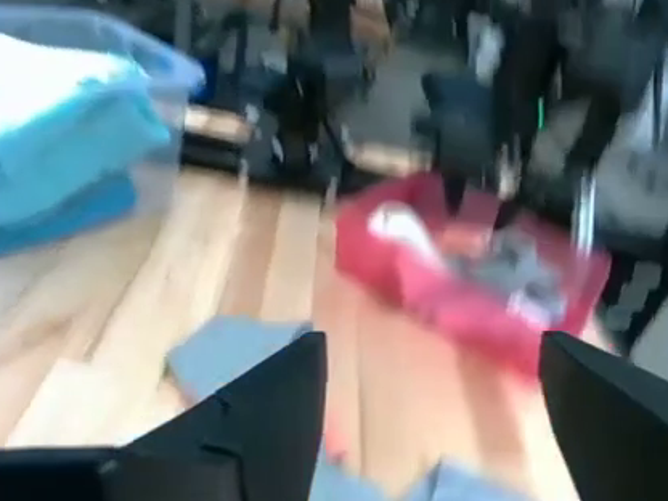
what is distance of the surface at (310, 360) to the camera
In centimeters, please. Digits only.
9.0
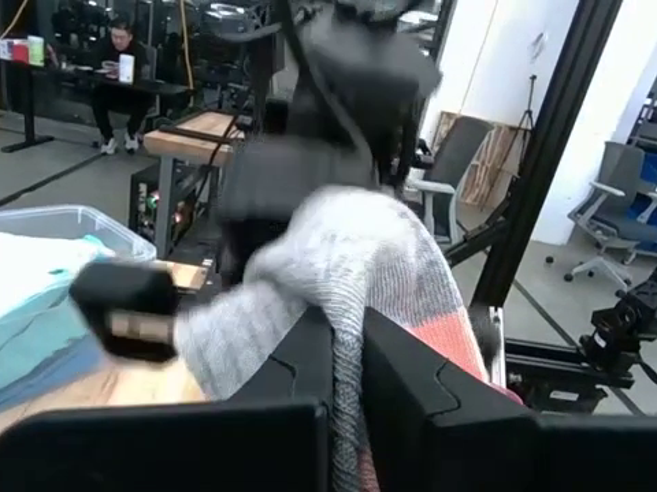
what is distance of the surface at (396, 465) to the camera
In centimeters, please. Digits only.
7.3
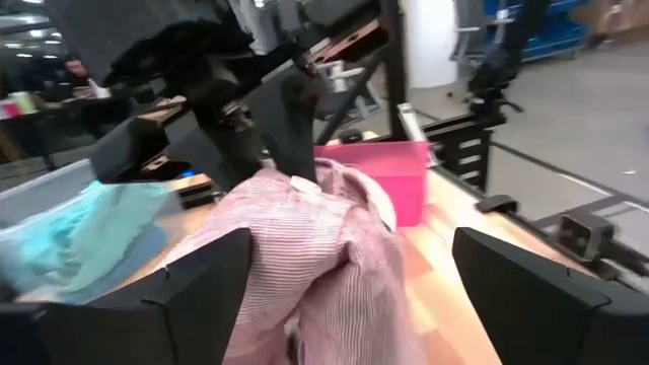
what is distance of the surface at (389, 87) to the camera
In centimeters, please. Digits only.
66.5
